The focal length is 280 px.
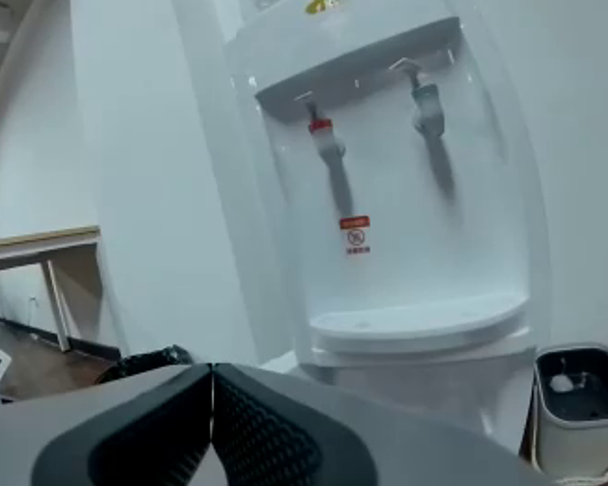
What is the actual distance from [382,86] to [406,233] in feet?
0.525

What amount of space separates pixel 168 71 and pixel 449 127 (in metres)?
0.602

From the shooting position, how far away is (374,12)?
0.247 meters

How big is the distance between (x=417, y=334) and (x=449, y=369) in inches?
2.72

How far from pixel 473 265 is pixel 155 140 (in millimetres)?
661

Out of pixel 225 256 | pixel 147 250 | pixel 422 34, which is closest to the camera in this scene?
pixel 422 34

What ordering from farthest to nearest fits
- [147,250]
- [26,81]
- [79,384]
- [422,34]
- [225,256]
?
[26,81]
[79,384]
[147,250]
[225,256]
[422,34]

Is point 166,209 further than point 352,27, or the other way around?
point 166,209

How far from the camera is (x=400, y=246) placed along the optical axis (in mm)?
318

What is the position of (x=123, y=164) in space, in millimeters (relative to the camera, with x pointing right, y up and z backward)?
(-478, 214, -629)

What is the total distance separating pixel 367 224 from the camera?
0.325 metres

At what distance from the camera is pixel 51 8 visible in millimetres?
953

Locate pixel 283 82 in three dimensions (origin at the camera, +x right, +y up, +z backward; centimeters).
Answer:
(-1.5, 18.0, -29.1)

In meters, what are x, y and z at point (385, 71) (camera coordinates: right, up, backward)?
(0.097, 0.179, -0.280)

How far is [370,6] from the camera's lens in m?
0.246

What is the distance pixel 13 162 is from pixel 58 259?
40.59 inches

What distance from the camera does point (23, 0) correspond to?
0.925 m

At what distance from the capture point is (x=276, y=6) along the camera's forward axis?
271 mm

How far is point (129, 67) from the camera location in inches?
22.52

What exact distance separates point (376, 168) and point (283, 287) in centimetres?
17.2

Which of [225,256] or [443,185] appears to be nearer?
[443,185]

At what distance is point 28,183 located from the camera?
126.5 centimetres

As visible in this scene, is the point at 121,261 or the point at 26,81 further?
the point at 26,81
